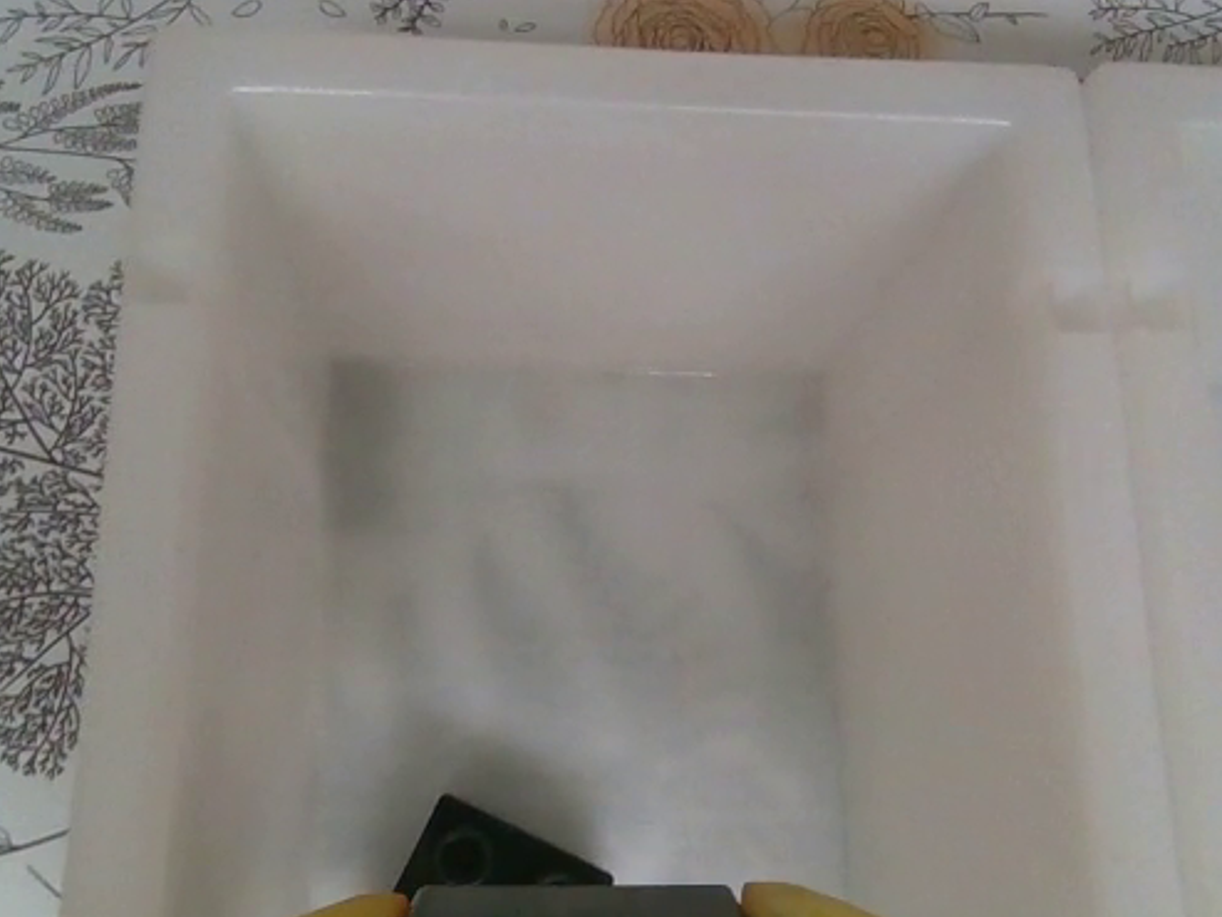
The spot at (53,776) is 0.0 centimeters above the table.
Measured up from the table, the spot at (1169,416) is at 7.9 centimeters.
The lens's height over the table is 18.4 centimeters.
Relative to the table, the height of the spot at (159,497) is 7.7 centimeters.
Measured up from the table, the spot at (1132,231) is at 7.9 centimeters.
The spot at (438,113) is 7.7 centimeters above the table.
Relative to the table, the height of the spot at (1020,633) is 6.8 centimeters.
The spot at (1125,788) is 7.8 centimeters above the table.
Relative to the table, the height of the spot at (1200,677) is 7.9 centimeters.
